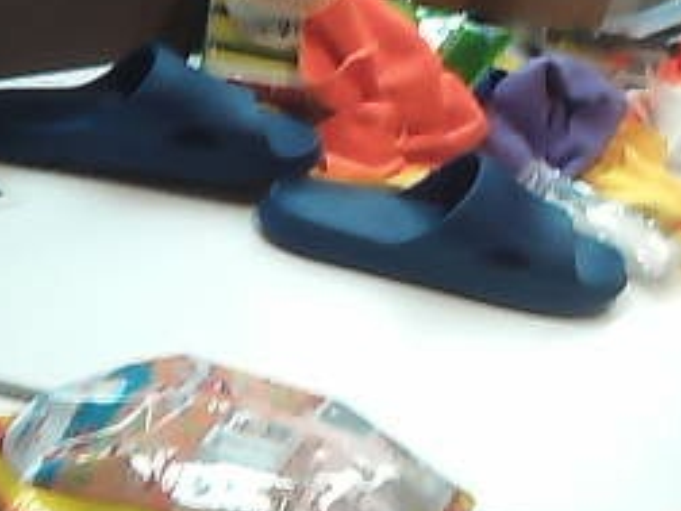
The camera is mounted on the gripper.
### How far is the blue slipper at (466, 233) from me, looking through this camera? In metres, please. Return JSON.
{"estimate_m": 0.868}

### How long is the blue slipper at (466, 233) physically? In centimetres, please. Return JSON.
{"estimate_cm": 25.4}

